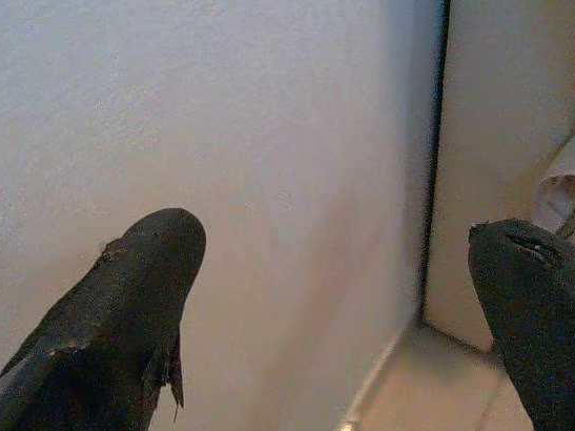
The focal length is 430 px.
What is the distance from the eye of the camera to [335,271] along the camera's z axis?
1.528 ft

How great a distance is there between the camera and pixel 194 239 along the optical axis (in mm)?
97

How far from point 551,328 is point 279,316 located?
1.139 ft

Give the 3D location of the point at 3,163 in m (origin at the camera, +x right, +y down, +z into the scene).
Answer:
(-0.109, -0.020, 0.167)

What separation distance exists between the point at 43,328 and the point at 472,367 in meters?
0.917

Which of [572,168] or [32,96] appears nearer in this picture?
[32,96]

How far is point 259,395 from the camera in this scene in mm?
439

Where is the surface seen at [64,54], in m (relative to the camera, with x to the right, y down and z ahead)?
(-0.086, -0.063, 0.167)

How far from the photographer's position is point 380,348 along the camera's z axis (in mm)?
766

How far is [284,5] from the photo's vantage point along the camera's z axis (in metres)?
0.251

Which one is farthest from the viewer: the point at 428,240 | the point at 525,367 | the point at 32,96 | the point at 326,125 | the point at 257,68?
the point at 428,240

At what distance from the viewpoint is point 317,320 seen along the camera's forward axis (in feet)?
1.574

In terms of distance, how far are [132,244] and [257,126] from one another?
20.5 centimetres

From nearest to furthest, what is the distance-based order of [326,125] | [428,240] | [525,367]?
[525,367], [326,125], [428,240]

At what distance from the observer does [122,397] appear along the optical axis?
0.068m

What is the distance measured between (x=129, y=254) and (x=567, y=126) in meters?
0.419

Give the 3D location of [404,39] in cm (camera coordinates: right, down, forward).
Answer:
(10.6, -15.9, 38.1)

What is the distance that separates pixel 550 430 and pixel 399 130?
40.6 centimetres

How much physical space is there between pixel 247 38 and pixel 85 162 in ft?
0.365

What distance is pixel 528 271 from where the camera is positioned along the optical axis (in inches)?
3.08

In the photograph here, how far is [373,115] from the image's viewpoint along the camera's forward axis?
39.5 centimetres

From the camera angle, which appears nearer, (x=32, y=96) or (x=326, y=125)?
(x=32, y=96)

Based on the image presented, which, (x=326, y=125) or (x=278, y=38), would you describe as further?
(x=326, y=125)
